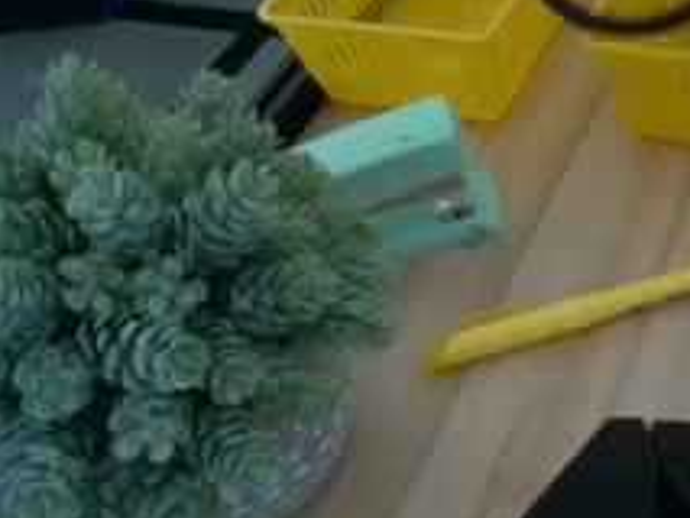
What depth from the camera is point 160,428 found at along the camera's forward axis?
0.880ft

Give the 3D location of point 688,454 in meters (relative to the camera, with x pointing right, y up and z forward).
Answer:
(0.031, -0.018, 0.091)

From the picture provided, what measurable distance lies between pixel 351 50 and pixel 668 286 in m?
0.176

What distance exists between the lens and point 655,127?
41.7 centimetres

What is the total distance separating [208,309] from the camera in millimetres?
286

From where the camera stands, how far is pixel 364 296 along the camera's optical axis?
305mm

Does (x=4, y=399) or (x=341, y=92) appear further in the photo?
(x=341, y=92)

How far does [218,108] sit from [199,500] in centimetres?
11.5

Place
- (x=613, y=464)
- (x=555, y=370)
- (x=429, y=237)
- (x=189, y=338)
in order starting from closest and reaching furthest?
(x=613, y=464)
(x=189, y=338)
(x=555, y=370)
(x=429, y=237)

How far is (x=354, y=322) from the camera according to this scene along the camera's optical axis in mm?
299

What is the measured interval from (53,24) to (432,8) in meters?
1.929

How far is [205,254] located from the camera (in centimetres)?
28.0

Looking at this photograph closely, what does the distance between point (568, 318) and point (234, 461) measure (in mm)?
143

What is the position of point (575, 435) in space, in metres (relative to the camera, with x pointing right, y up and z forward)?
(0.077, -0.059, 0.343)

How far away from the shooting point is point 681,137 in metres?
0.414

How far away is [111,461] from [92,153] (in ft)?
0.264

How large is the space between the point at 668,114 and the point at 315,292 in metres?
0.192

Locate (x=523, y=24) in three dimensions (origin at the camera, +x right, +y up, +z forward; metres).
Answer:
(0.077, 0.100, 0.447)

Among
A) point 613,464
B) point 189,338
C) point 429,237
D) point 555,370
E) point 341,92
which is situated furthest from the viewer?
point 341,92

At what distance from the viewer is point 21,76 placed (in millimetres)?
2254

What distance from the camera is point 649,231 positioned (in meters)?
0.395

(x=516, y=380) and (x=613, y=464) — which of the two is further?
(x=516, y=380)
